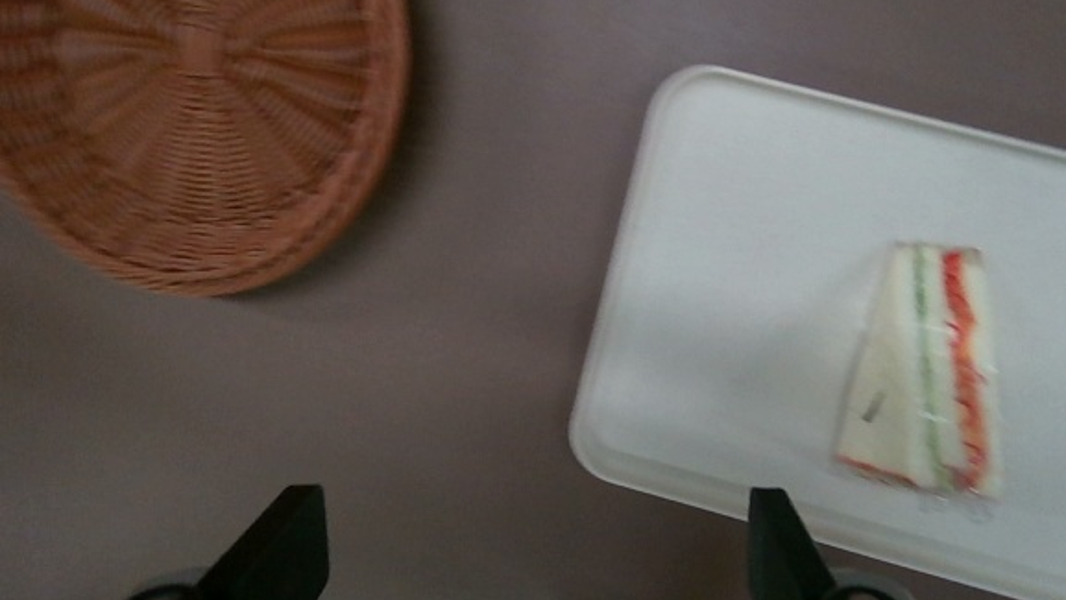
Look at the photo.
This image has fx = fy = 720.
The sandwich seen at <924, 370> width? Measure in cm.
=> 7.8 cm
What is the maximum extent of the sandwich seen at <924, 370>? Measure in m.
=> 0.148 m
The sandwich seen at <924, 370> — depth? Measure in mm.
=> 422 mm
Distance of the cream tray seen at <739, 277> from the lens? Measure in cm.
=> 43.6 cm
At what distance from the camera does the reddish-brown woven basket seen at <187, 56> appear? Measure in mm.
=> 449 mm
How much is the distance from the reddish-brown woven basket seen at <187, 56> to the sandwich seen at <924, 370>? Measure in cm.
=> 49.2 cm
